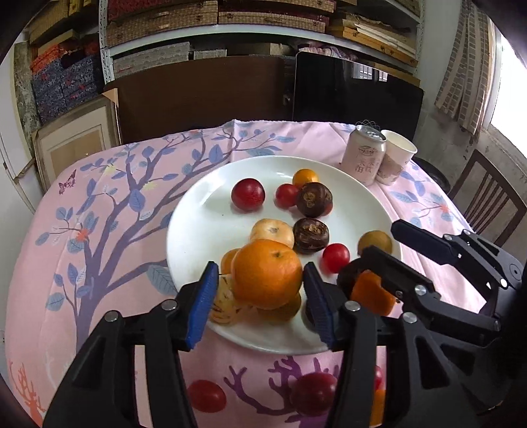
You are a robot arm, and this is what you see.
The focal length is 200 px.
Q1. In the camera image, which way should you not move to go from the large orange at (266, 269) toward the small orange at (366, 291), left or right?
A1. Left

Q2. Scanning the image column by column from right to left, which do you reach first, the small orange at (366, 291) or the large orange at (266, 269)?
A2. The small orange

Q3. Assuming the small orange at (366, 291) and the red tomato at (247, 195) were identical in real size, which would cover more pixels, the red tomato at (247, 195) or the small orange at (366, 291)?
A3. The small orange

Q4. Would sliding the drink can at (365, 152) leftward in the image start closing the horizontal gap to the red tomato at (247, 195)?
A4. Yes

